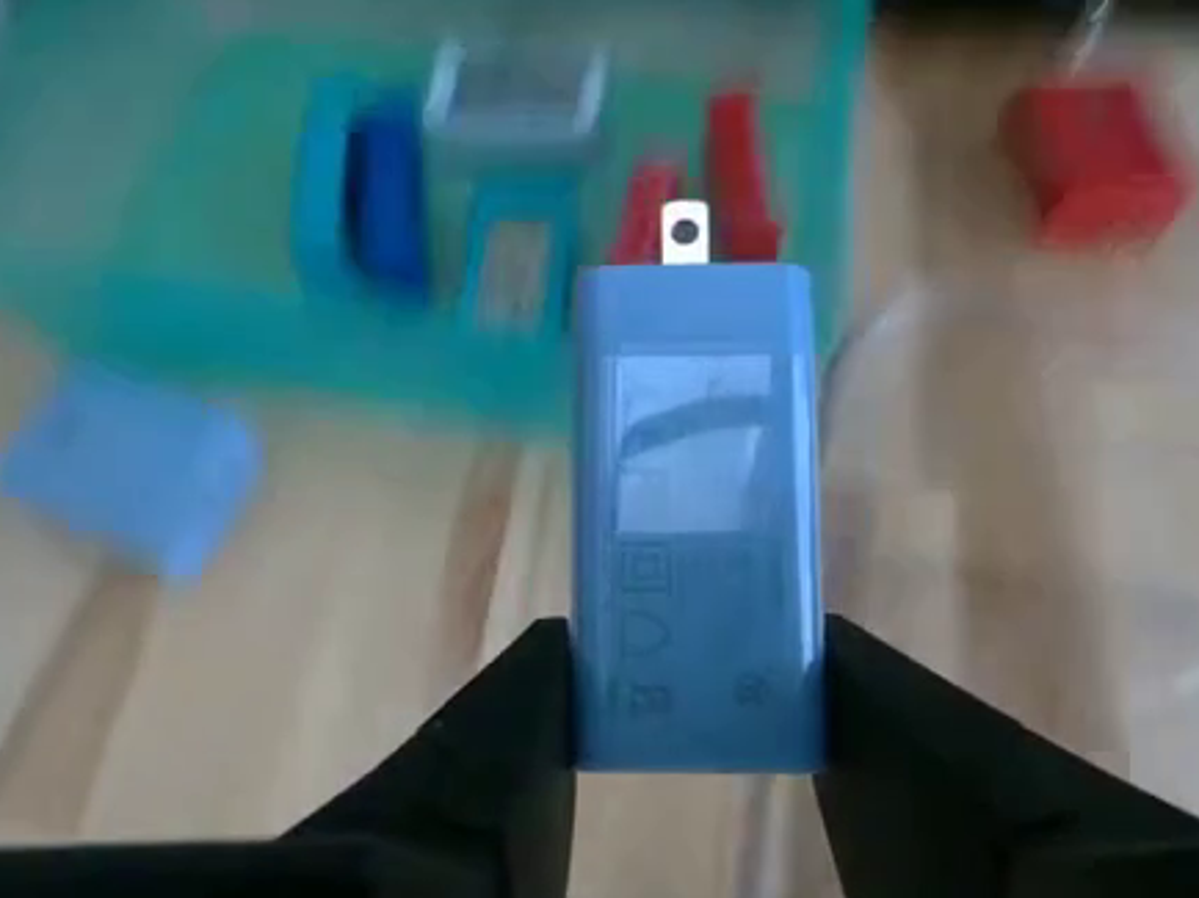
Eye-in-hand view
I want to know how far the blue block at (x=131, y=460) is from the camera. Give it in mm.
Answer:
241 millimeters.
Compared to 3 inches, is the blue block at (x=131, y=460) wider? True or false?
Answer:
False.
